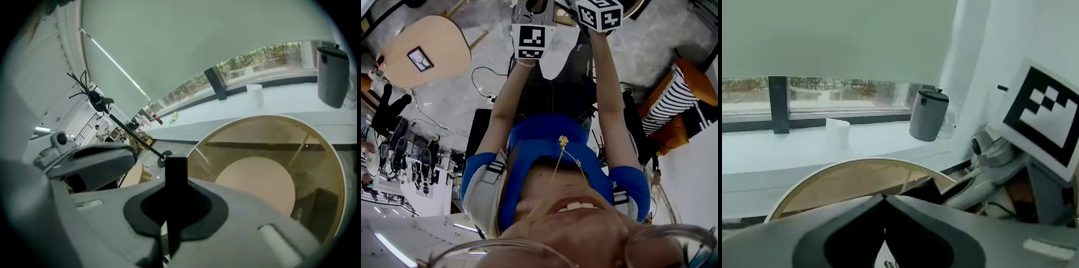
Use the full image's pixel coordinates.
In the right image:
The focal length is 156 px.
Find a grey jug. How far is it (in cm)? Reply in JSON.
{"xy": [926, 115], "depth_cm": 85.2}
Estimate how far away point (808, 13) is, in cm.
50.2
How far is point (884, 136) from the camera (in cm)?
86.8
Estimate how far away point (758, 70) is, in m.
0.498
